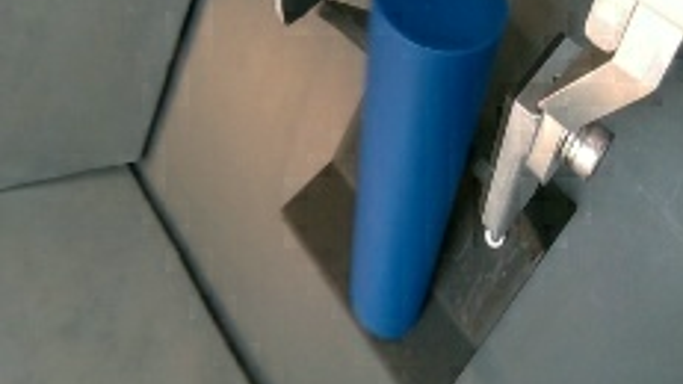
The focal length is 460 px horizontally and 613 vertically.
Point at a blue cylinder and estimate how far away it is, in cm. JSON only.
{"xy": [439, 13], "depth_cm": 13.0}
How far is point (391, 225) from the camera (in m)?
0.179
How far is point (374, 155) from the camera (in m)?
0.164
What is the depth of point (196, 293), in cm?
36.6
